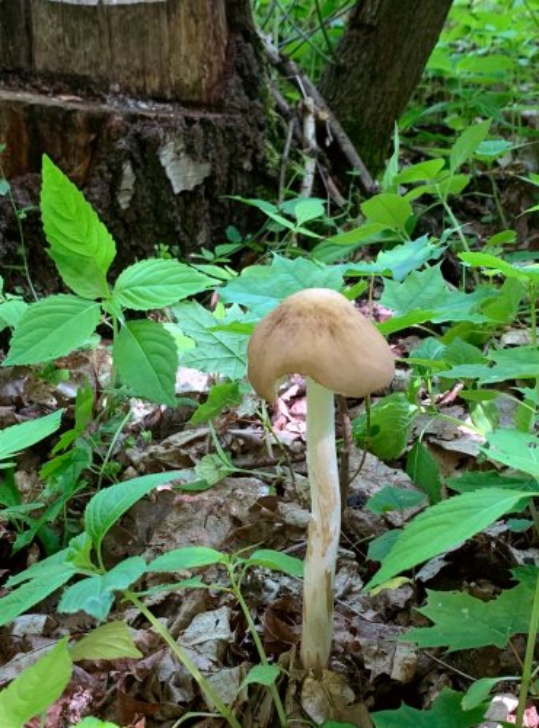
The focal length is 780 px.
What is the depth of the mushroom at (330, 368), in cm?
30.3
